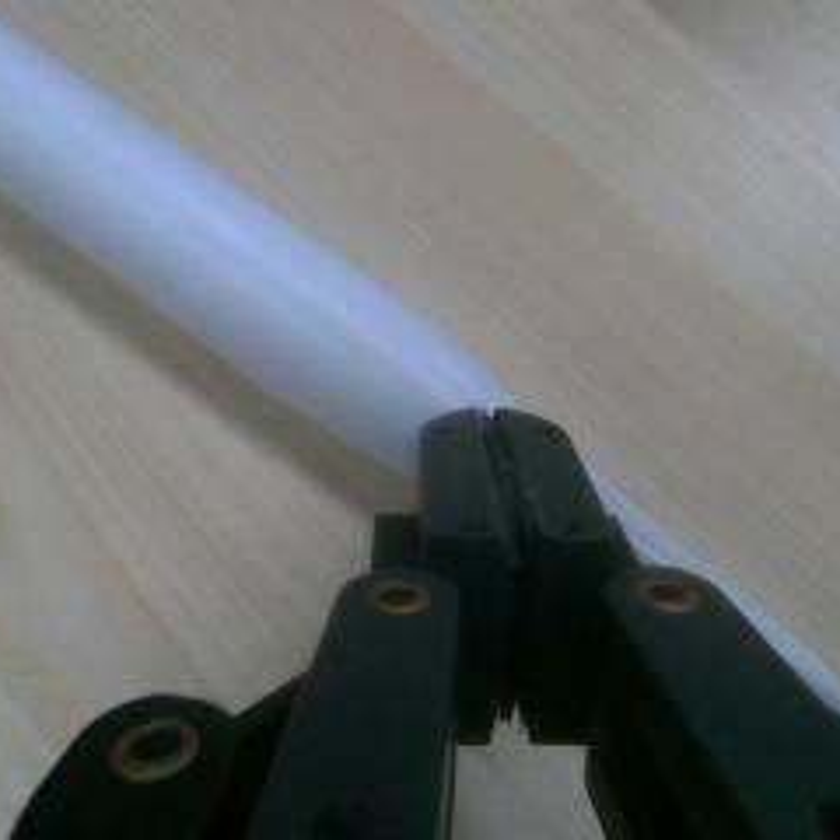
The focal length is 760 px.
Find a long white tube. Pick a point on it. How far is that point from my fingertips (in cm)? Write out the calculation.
Where the fingertips would meet: at (475, 464), depth ≈ 11.2 cm
Long white tube: at (330, 344), depth ≈ 10.3 cm
Ahead = object depth - fingertip depth = 10.3 - 11.2 = -0.9 cm
Right of the fingertips ≈ -2.0 cm
Down from the fingertips ≈ -1.7 cm
Total distance = sqrt(ahead^2 + right^2 + down^2) = sqrt((-0.9)^2 + (-2.0)^2 + (-1.7)^2) = 2.8 cm
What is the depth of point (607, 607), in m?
0.068
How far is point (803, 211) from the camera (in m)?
0.163
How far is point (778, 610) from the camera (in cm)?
12.9
